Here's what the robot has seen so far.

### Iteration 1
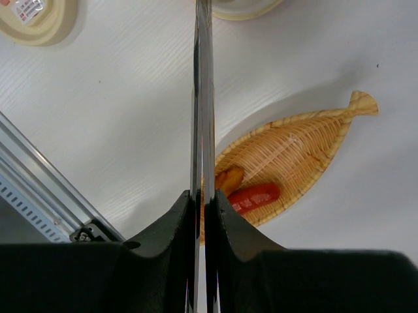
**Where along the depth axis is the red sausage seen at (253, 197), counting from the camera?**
Around 313 mm

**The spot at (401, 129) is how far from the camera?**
Around 284 mm

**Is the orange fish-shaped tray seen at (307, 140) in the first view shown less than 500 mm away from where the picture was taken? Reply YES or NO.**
YES


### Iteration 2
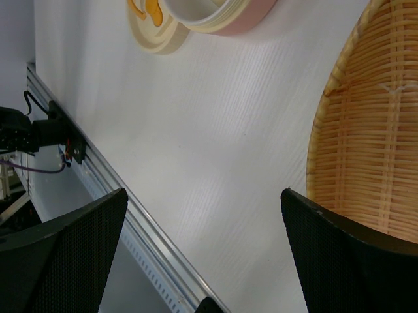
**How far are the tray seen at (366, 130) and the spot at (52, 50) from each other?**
Around 684 mm

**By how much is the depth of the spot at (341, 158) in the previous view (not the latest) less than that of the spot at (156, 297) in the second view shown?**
170 mm

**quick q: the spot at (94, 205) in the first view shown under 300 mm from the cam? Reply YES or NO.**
NO


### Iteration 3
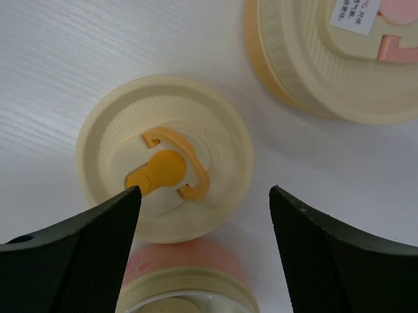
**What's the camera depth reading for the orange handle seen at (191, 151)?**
Around 147 mm

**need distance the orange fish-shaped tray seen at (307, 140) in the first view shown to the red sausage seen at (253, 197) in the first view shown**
Around 93 mm

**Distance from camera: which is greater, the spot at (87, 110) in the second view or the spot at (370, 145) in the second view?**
The spot at (87, 110) in the second view


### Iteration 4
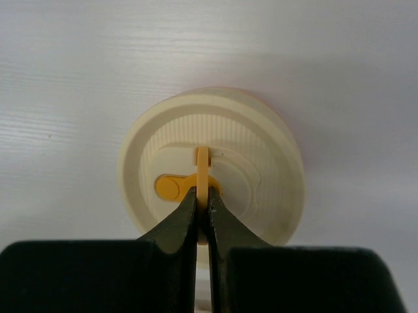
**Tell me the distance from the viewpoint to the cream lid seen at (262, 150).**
Around 141 mm

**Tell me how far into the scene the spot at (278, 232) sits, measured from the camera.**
Around 156 mm

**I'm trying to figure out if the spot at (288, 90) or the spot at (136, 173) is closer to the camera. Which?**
The spot at (136, 173)

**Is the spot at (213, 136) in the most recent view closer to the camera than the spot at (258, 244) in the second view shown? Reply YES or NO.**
YES

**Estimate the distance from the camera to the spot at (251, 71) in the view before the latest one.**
Around 174 mm

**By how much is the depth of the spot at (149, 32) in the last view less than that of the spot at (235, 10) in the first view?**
30 mm

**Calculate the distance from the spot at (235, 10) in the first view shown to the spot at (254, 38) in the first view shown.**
Around 55 mm

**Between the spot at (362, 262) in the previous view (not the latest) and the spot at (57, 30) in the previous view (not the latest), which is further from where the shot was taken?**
The spot at (57, 30) in the previous view (not the latest)

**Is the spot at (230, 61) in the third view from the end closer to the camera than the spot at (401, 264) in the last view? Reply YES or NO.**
NO

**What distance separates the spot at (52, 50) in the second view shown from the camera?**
Around 603 mm

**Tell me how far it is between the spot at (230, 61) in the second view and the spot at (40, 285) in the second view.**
Around 253 mm

